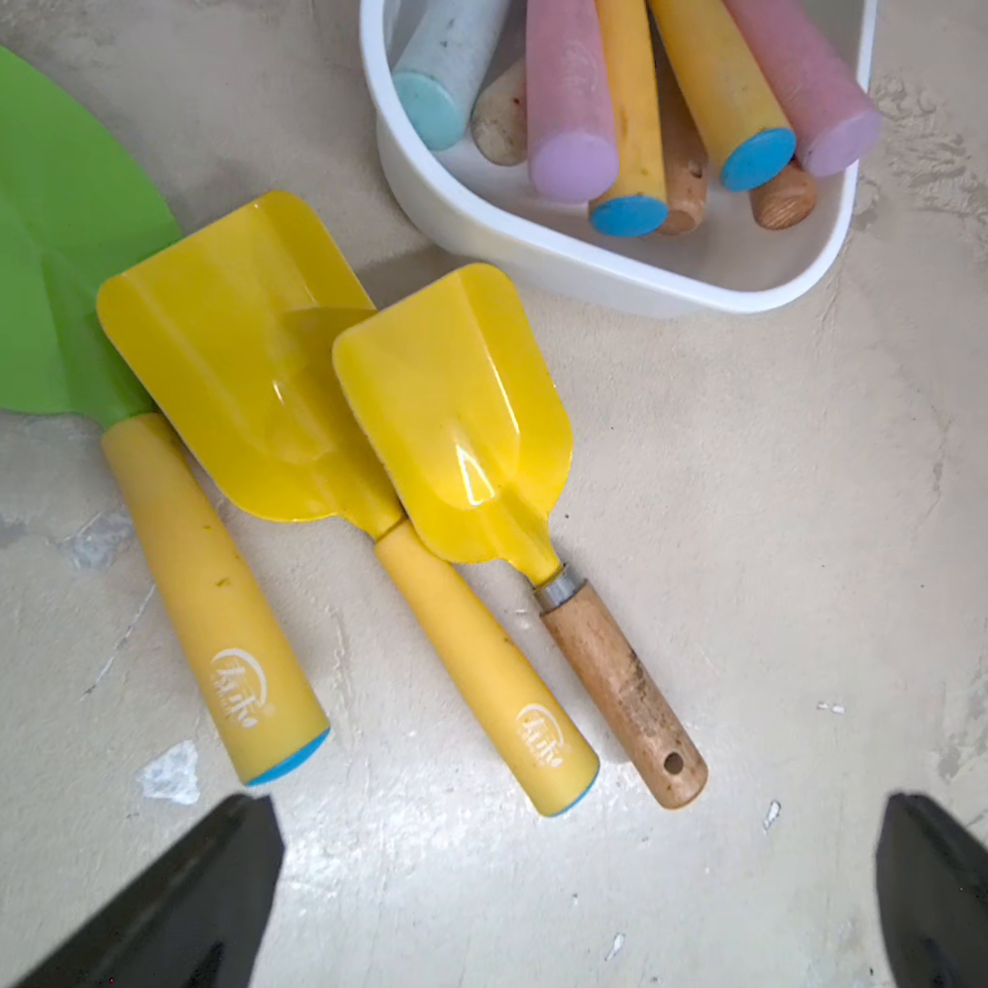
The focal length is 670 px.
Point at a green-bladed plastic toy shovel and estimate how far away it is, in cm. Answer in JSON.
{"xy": [9, 205], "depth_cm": 17.8}
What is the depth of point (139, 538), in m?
0.18
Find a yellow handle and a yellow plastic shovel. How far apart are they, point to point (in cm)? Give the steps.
Yellow handle: pixel (273, 725), depth ≈ 17.6 cm
Yellow plastic shovel: pixel (227, 316), depth ≈ 19.1 cm
Difference across the image ≈ 10.6 cm
Depth difference = 19.1 - 17.6 = 1.5 cm
Distance = √(difference across the image² + depth difference²) = √(10.6² + 1.5²) = 10.7 cm
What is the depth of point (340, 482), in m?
0.21
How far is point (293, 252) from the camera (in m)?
0.20
